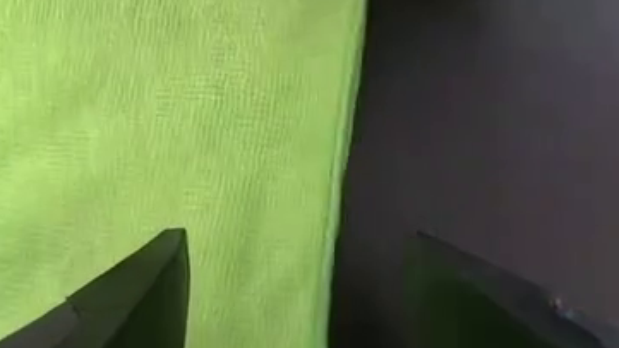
The distance from the camera to the spot at x=215, y=314 is 14.0 cm.
The segment joining the spot at x=12, y=38 and the spot at x=242, y=66 has a length of 6.7 cm.
Of the spot at x=167, y=263 and the spot at x=242, y=66, the more distant from the viewpoint is the spot at x=242, y=66.
